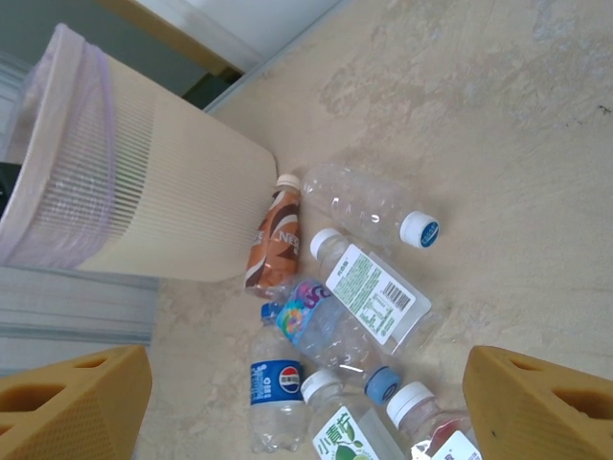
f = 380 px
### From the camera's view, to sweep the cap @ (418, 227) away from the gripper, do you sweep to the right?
Yes

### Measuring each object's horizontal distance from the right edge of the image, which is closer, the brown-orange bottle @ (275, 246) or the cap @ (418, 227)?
The cap

